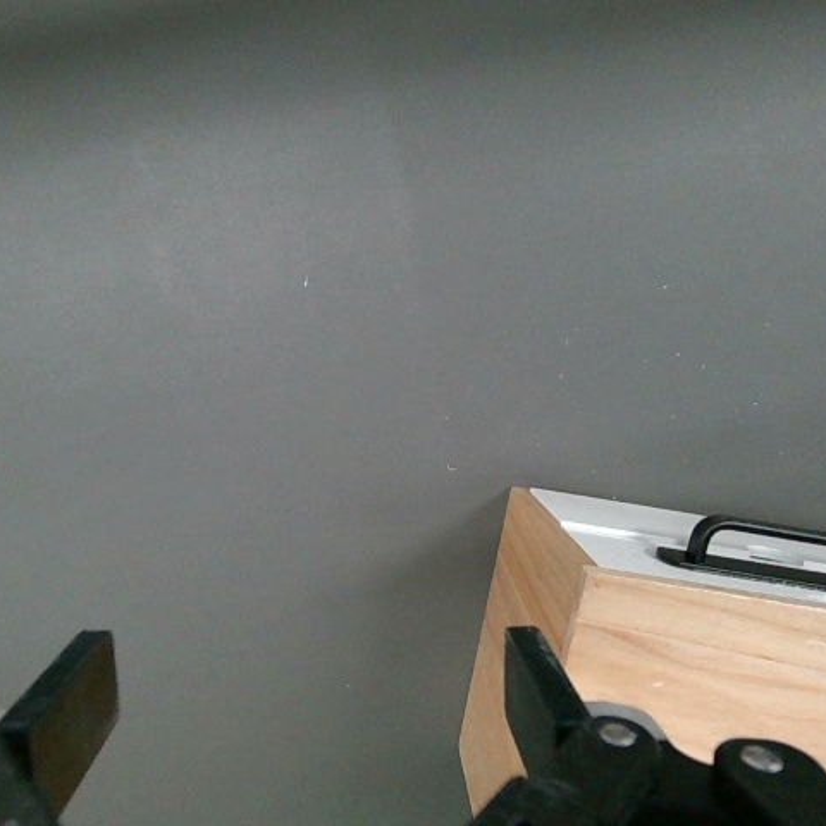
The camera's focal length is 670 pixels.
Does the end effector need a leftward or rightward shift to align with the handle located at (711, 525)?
right
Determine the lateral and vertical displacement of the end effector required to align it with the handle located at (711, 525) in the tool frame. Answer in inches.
right 9.7 in, then down 1.2 in
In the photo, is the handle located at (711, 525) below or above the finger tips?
above
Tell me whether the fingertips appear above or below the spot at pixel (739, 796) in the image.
above
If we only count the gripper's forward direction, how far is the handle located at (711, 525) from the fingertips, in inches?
approximately 10.7 in
